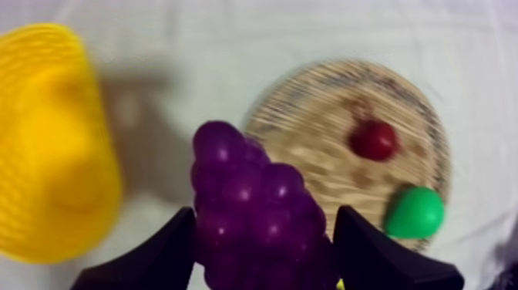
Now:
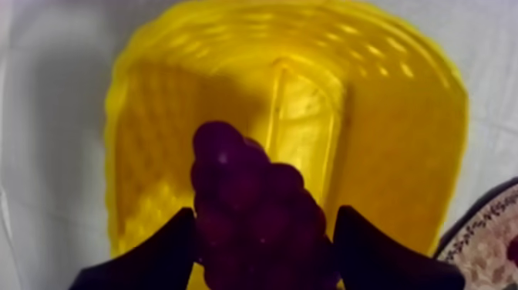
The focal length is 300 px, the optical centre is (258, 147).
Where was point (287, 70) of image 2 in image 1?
[56, 82]
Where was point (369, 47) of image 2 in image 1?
[60, 45]
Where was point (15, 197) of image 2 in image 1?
out of view
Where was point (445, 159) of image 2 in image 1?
[86, 75]
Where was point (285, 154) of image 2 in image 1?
[70, 132]
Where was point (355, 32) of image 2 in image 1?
[44, 42]
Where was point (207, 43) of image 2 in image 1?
[6, 85]
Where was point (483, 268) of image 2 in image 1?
[325, 175]
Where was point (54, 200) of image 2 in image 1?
out of view
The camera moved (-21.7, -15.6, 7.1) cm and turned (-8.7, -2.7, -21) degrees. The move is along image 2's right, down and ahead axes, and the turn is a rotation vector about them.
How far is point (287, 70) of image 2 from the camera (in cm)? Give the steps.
In image 1: (56, 82)
Lens distortion: too large to triangulate
Estimated depth ≈ 23.5 cm
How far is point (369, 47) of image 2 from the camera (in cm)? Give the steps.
In image 1: (60, 45)
Lens distortion: too large to triangulate
Estimated depth ≈ 17.6 cm
